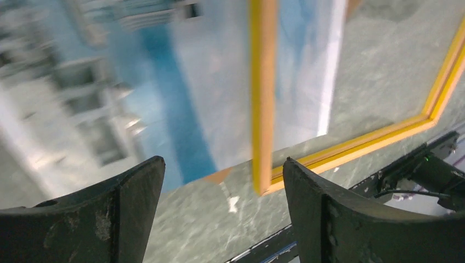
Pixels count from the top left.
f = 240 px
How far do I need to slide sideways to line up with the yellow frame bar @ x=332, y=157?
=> It's 144 mm to the right.
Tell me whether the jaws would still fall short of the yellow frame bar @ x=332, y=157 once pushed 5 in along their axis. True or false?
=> false
